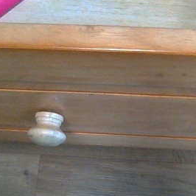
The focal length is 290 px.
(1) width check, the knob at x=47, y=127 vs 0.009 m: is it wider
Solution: Yes.
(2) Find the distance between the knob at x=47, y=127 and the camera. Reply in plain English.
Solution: Seen from the camera, the knob at x=47, y=127 lies at a depth of 19 cm.
